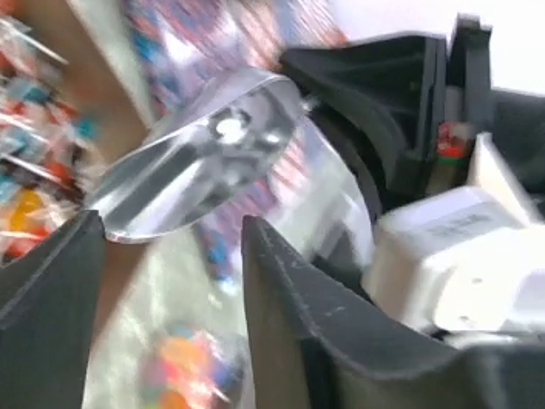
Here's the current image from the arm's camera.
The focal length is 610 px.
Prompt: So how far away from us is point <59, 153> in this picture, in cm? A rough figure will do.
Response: 37 cm

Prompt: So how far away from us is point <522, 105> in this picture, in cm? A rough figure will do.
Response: 27 cm

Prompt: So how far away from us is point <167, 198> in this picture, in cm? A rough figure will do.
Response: 27 cm

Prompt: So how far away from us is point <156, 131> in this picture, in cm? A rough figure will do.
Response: 27 cm

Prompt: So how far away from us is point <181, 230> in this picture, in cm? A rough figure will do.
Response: 51 cm

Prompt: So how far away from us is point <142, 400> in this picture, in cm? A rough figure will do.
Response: 46 cm

